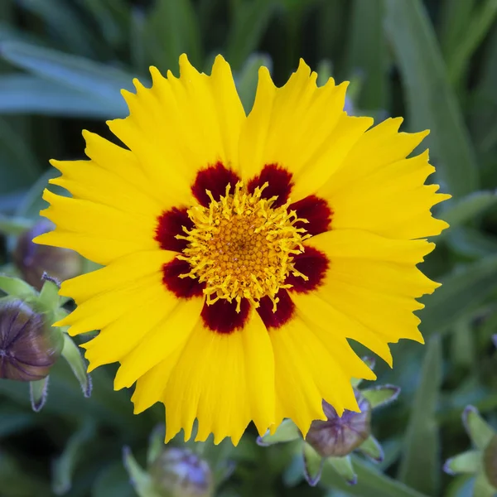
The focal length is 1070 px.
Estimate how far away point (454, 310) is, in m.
0.156
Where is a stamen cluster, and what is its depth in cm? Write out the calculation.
Position in the image: (243, 246)
Edges: (178, 258), (306, 233)
Size in pixels = sqrt((306 - 178)**2 + (258 - 233)**2) = 130 px
True size ~ 1.6 cm
Depth = focal length * true size / size in pixels = 1070 * 1.6 / 130 = 13.2 cm
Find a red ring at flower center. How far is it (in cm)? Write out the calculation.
Position in the image: (240, 247)
Edges: (179, 296), (313, 195)
Size in pixels = sqrt((313 - 179)**2 + (296 - 195)**2) = 168 px
True size ~ 2.1 cm
Depth = focal length * true size / size in pixels = 1070 * 2.1 / 168 = 13.4 cm
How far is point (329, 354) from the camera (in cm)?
12.8
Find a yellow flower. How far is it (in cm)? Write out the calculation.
Position in the image: (245, 248)
Edges: (63, 284), (444, 198)
Size in pixels = sqrt((444 - 63)**2 + (284 - 198)**2) = 391 px
True size ~ 4.6 cm
Depth = focal length * true size / size in pixels = 1070 * 4.6 / 391 = 12.6 cm
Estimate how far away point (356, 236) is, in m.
0.127
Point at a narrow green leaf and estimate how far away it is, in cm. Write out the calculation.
Position in the image: (423, 428)
Edges: (418, 489), (435, 335)
Size in pixels = sqrt((435 - 418)**2 + (489 - 335)**2) = 155 px
True size ~ 2.3 cm
Depth = focal length * true size / size in pixels = 1070 * 2.3 / 155 = 15.9 cm
